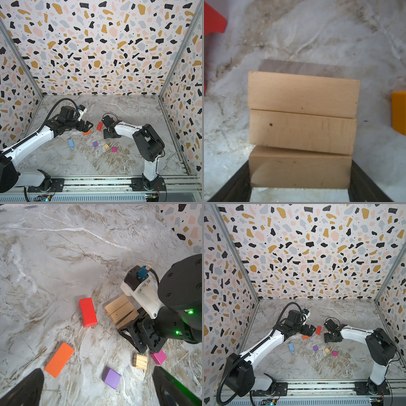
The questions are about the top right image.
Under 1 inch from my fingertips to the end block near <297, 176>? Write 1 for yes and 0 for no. 1
